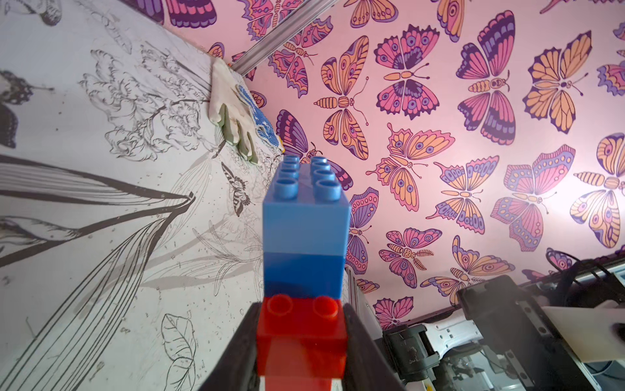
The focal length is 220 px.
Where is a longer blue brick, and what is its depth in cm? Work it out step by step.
Position in the image: (302, 276)
Edges: (264, 274), (342, 278)
Apparent size = sqrt((342 - 264)^2 + (278 - 274)^2) = 78 px
Actual size: about 3.1 cm
Depth = focal length * actual size / apparent size = 220 * 3.1 / 78 = 8.7 cm
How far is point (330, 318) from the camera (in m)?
0.079
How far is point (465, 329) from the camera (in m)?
0.494
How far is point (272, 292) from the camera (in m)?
0.090
